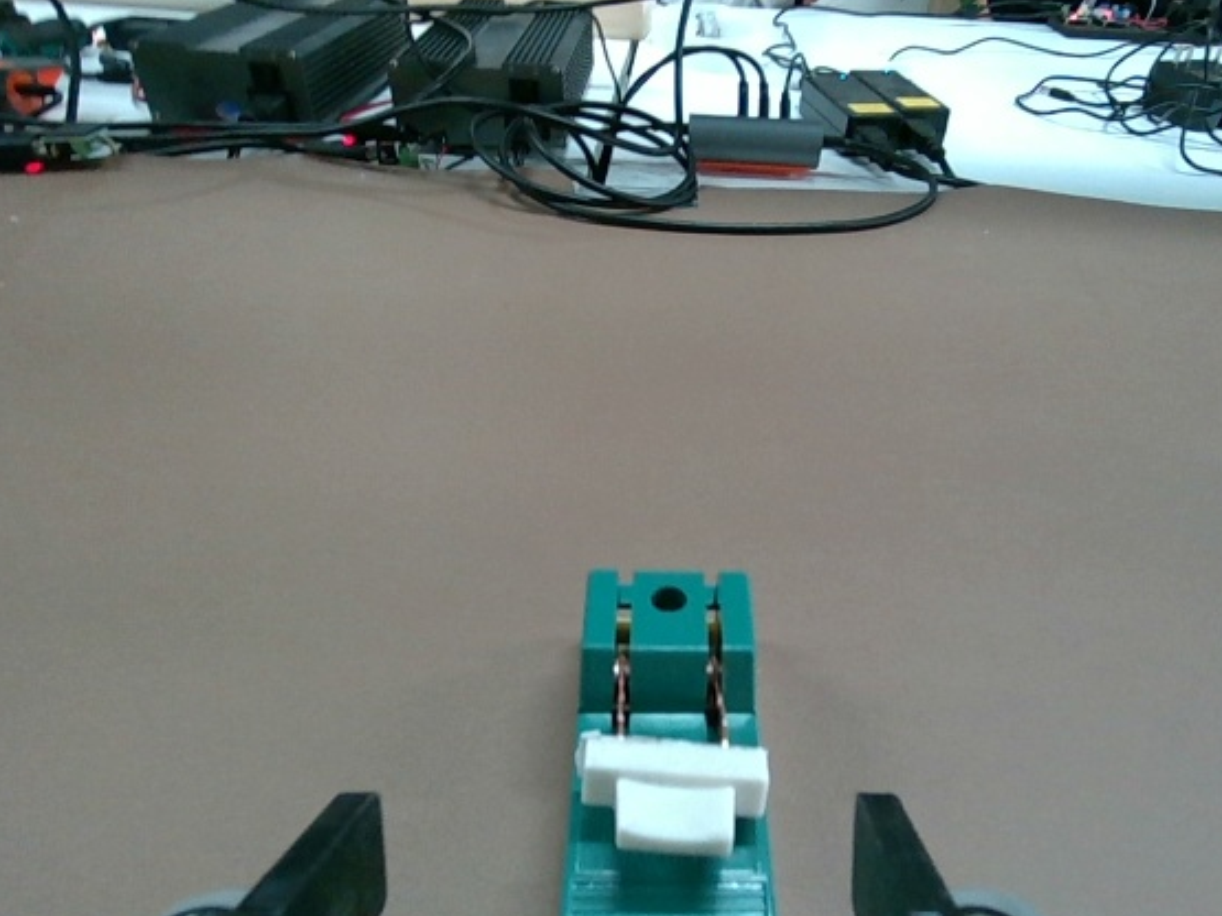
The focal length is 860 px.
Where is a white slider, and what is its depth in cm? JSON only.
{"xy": [679, 793], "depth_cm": 17.0}
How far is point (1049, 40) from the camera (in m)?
1.021
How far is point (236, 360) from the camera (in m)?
0.377
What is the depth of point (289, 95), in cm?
59.8
